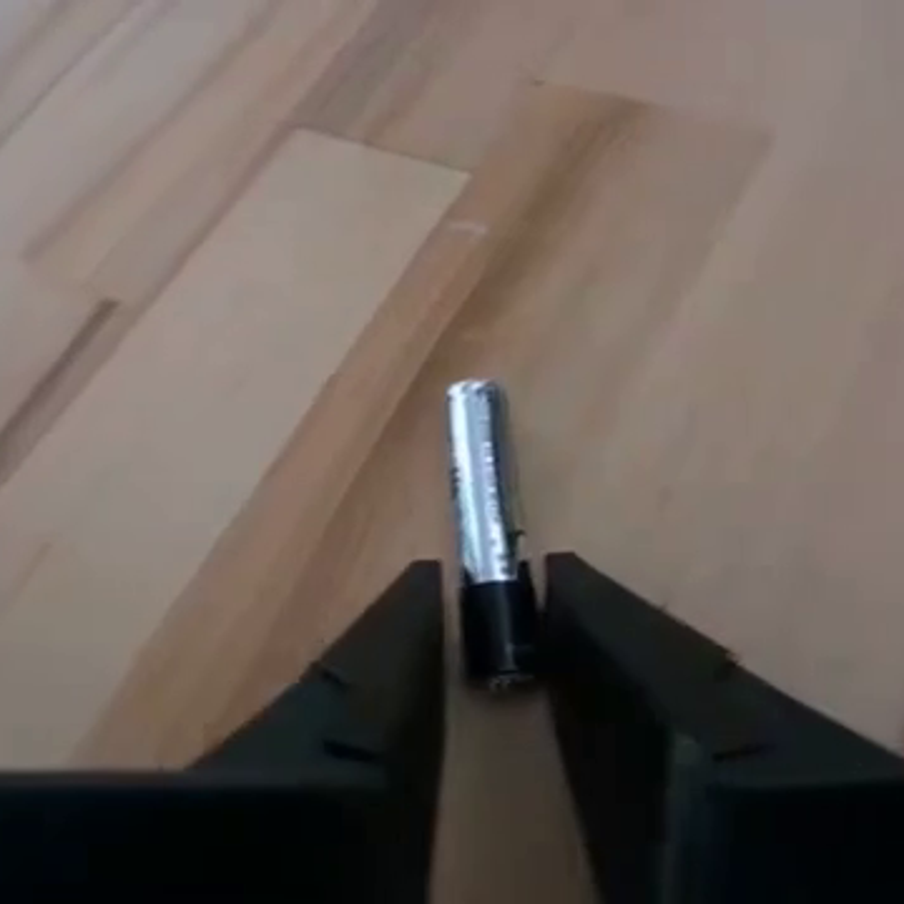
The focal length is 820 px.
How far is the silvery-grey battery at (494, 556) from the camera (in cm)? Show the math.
Actual size ~ 4.6 cm
Endpoints: (482, 379), (503, 690)
Apparent size = sqrt((503 - 482)**2 + (690 - 379)**2) = 312 px
Distance from the camera = focal length * actual size / apparent size = 820 * 4.6 / 312 = 12.1 cm
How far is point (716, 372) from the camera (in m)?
0.123
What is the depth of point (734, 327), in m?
0.125
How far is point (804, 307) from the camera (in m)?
0.124
